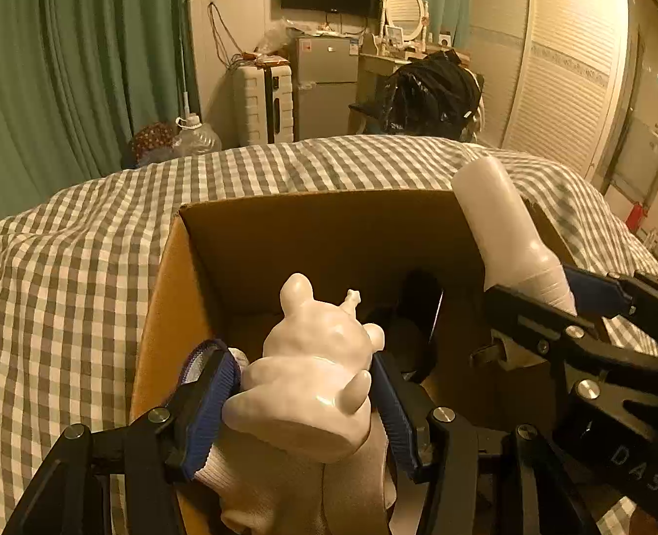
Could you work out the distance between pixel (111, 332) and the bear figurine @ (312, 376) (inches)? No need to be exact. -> ~7 in
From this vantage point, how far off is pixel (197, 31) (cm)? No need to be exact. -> ~130 cm
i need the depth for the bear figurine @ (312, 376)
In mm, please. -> ~89 mm
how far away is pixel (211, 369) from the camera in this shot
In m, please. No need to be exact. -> ~0.09 m
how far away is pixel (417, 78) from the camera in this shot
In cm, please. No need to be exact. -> ~104 cm
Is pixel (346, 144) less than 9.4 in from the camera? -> no
